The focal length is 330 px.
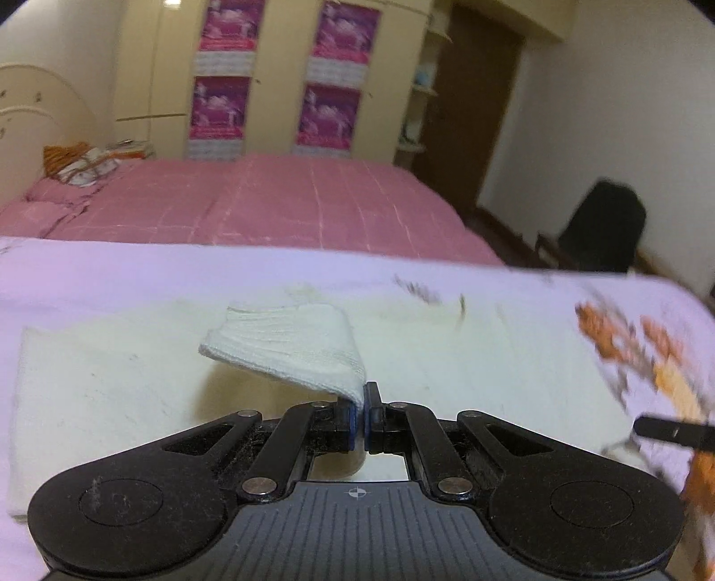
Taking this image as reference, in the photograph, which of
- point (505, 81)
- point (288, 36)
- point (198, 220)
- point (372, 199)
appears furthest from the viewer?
point (505, 81)

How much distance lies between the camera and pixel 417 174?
2.84 meters

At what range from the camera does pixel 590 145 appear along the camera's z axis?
191.0cm

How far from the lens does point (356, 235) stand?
2.910 feet

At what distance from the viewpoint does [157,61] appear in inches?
54.19

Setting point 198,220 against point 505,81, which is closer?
point 198,220

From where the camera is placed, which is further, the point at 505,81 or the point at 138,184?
the point at 505,81

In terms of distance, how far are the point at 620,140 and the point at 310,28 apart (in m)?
2.29

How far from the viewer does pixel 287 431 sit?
72 mm

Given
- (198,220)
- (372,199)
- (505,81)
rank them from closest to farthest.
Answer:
(198,220)
(372,199)
(505,81)

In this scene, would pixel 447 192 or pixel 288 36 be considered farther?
pixel 447 192

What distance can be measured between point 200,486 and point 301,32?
2354 millimetres

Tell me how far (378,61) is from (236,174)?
141.9cm

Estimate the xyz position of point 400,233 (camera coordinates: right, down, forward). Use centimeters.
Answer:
(12.7, -23.3, 95.7)

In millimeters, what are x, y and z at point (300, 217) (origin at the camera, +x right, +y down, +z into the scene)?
(-161, -270, 918)

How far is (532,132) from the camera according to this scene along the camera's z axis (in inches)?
96.51

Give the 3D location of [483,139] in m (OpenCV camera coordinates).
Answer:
(1.201, -1.655, 2.730)

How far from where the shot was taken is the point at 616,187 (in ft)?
5.44

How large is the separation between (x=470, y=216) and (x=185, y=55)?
276.6 centimetres

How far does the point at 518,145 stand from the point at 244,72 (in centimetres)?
245.9

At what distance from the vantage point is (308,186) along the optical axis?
3.770ft

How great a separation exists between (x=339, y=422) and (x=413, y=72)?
2.50 meters

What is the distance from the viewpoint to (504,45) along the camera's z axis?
2.13m
